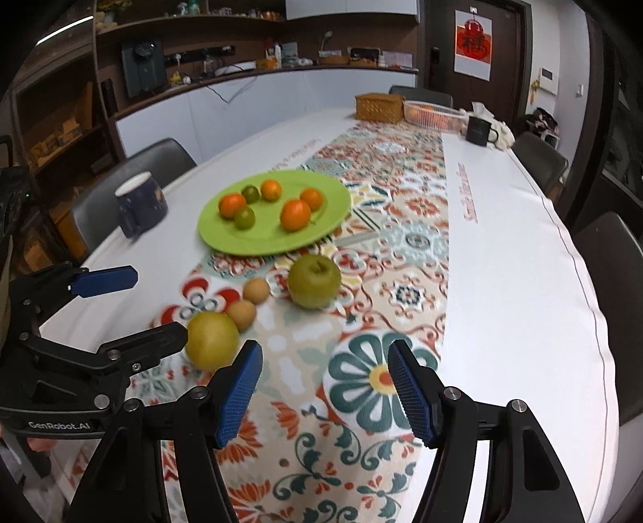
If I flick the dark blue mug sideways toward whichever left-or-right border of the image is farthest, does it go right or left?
right
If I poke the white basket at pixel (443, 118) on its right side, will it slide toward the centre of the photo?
yes
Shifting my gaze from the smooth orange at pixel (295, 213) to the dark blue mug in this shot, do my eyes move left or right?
left
